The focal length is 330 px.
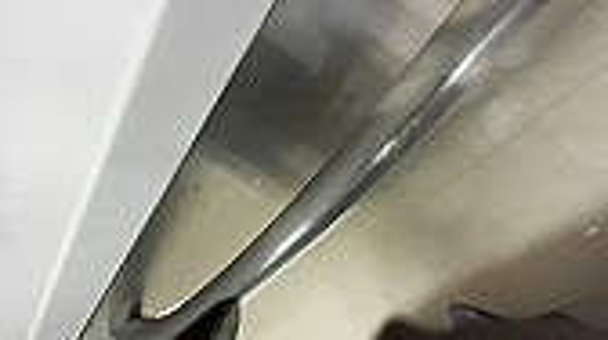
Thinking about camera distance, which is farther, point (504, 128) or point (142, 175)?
point (504, 128)

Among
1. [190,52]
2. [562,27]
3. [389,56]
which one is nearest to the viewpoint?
[190,52]

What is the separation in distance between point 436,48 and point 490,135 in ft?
2.58

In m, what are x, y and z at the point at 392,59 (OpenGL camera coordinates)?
(0.033, 0.041, -0.122)

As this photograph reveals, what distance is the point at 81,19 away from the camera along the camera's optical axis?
0.08 metres

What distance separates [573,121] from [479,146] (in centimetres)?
18.5

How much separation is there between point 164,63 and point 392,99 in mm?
82

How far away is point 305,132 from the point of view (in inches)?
5.70

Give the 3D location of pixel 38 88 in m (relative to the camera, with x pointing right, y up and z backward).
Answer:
(-0.080, 0.024, -0.098)

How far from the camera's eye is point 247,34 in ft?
0.34

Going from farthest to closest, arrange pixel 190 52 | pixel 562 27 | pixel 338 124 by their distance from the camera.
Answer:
pixel 562 27
pixel 338 124
pixel 190 52

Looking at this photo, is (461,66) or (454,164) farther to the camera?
(454,164)

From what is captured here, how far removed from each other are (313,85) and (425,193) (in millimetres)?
839

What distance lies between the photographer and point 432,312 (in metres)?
0.92

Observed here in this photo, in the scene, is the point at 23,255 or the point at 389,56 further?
the point at 23,255

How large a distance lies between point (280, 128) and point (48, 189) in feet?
0.30

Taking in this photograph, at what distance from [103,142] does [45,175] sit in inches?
1.27

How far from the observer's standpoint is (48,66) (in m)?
0.09

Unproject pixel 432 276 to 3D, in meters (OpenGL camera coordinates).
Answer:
(0.359, -0.297, -0.907)

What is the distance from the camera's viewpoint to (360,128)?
0.14 m

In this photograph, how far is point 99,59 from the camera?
0.09 meters

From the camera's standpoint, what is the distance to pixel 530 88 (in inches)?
28.81

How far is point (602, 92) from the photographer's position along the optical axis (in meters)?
0.66
